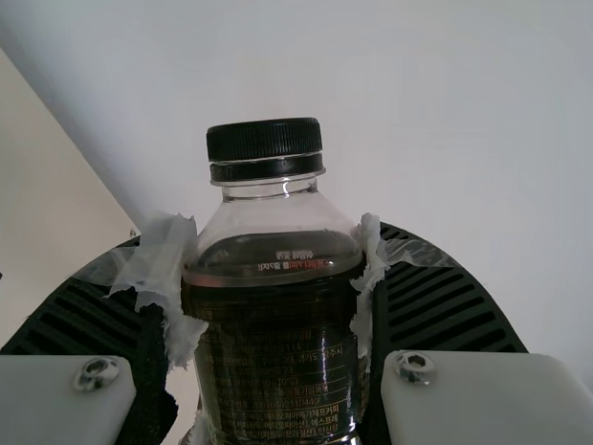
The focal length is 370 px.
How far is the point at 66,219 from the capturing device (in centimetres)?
49.6

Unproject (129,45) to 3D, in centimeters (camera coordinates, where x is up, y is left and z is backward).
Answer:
(22.0, 20.8, -45.7)

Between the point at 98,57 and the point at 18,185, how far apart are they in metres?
0.186

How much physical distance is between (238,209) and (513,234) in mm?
695

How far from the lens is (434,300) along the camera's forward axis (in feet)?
0.288

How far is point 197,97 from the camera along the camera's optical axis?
0.511 meters

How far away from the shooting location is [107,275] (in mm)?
96

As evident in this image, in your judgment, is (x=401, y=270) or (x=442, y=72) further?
(x=442, y=72)

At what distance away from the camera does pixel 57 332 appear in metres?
0.079

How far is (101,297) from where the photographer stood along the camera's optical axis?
0.090 meters

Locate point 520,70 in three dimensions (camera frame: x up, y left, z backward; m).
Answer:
(0.200, -0.294, -0.482)

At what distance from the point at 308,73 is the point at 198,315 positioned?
451mm

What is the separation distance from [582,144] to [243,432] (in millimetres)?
660

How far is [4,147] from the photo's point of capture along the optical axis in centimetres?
40.5

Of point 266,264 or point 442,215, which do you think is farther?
point 442,215

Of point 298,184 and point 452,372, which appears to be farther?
point 298,184

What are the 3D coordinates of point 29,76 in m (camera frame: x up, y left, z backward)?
(0.195, 0.357, -0.491)

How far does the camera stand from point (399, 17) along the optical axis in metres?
0.435

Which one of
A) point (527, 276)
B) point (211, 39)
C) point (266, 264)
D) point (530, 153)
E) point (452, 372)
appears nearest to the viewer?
point (452, 372)

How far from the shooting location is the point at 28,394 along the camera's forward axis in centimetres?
6.4

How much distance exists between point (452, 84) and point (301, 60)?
0.204 metres

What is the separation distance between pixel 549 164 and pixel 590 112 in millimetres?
88

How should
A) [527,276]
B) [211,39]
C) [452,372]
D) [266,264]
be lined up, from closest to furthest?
[452,372] → [266,264] → [211,39] → [527,276]
